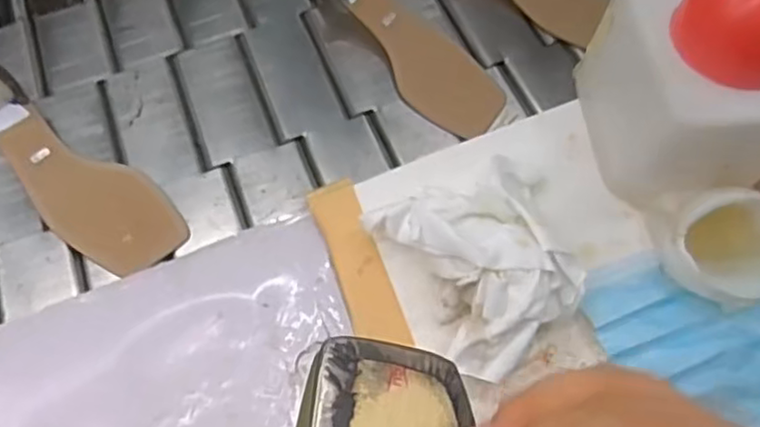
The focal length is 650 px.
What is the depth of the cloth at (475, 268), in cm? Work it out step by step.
Edge pixels: (392, 203), (502, 380)
Actual size ≈ 13.1 cm
Size in the image = √((502 - 392)² + (380 - 203)²) = 208 px
Depth = focal length · actual size / size in the image = 650 · 13.1 / 208 = 40.9 cm
